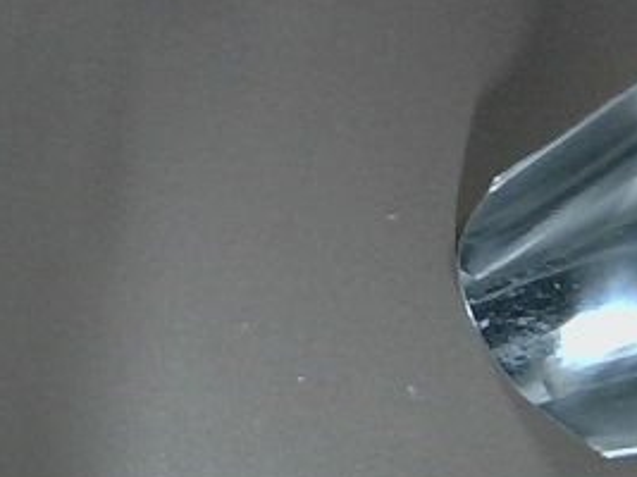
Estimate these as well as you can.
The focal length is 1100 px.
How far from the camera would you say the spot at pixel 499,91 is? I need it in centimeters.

about 26.3cm

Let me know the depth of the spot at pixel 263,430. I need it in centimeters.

about 27.0cm

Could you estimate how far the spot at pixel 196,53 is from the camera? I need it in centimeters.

about 25.6cm

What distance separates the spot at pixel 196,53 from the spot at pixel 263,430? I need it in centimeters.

about 9.3cm

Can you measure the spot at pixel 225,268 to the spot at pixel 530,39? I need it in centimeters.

about 8.9cm

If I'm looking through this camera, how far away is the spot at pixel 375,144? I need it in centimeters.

about 26.3cm

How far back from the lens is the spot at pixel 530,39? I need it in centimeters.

about 26.2cm

